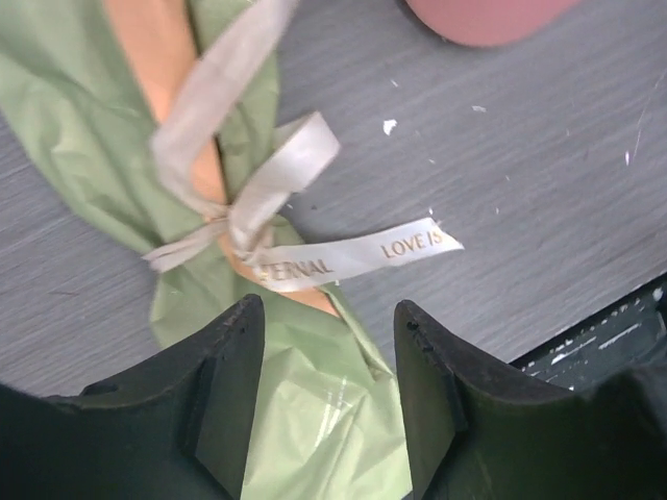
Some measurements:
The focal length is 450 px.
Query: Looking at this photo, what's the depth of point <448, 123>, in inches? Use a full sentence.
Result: The z-distance from the camera to point <448, 123> is 11.9in.
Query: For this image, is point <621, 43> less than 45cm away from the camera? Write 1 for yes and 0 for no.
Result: 1
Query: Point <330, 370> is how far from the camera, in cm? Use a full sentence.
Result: The z-distance from the camera to point <330, 370> is 26.5cm.
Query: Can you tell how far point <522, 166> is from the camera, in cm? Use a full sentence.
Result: Point <522, 166> lies at roughly 31.5cm from the camera.
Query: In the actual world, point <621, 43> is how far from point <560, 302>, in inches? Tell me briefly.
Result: Straight-line distance, point <621, 43> to point <560, 302>: 7.5in.
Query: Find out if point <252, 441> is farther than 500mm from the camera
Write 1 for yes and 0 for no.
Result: 0
